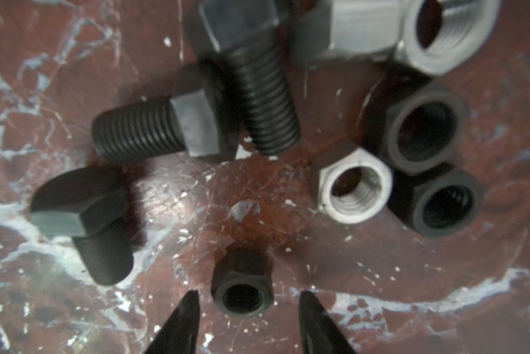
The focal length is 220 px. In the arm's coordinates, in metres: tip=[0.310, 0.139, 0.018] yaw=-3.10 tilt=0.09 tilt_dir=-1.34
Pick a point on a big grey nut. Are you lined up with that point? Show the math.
Big grey nut: pixel (443, 21)
Going straight down, the gripper lands at: (244, 301)
Error right in the picture ≈ 0.055 m
Error up in the picture ≈ 0.096 m
Picture right, in the arm's axes = (cos(yaw), sin(yaw)) = (cos(-3.10), sin(-3.10)) = (-0.999, -0.042)
Picture up, in the arm's axes = (-sin(yaw), cos(yaw)) = (0.042, -0.999)
Move = error right * picture right + error up * picture up = 0.055 * (-0.999, -0.042) + 0.096 * (0.042, -0.999) = (-0.051, -0.098) m
Target = tip + move = (0.310, 0.139) + (-0.051, -0.098) = (0.259, 0.041) m
Length of the move = sqrt((-0.051)^2 + (-0.098)^2) = 0.110 m
Lined up (within 0.02 m)? 0.110 >= 0.02, so no
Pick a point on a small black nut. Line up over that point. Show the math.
Small black nut: pixel (241, 291)
Going straight down, the gripper lands at: (244, 301)
Error right in the picture ≈ -0.001 m
Error up in the picture ≈ 0.003 m
Picture right, in the arm's axes = (cos(yaw), sin(yaw)) = (cos(-3.10), sin(-3.10)) = (-0.999, -0.042)
Picture up, in the arm's axes = (-sin(yaw), cos(yaw)) = (0.042, -0.999)
Move = error right * picture right + error up * picture up = -0.001 * (-0.999, -0.042) + 0.003 * (0.042, -0.999) = (0.001, -0.003) m
Target = tip + move = (0.310, 0.139) + (0.001, -0.003) = (0.311, 0.136) m
Length of the move = sqrt(0.001^2 + (-0.003)^2) = 0.003 m
Lined up to begin with (within 0.02 m)? 0.003 < 0.02, so yes
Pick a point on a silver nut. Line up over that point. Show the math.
Silver nut: pixel (353, 186)
Going straight down, the gripper lands at: (244, 301)
Error right in the picture ≈ 0.041 m
Error up in the picture ≈ 0.047 m
Picture right, in the arm's axes = (cos(yaw), sin(yaw)) = (cos(-3.10), sin(-3.10)) = (-0.999, -0.042)
Picture up, in the arm's axes = (-sin(yaw), cos(yaw)) = (0.042, -0.999)
Move = error right * picture right + error up * picture up = 0.041 * (-0.999, -0.042) + 0.047 * (0.042, -0.999) = (-0.039, -0.049) m
Target = tip + move = (0.310, 0.139) + (-0.039, -0.049) = (0.271, 0.090) m
Length of the move = sqrt((-0.039)^2 + (-0.049)^2) = 0.063 m
Lined up to begin with (within 0.02 m)? 0.063 >= 0.02, so no
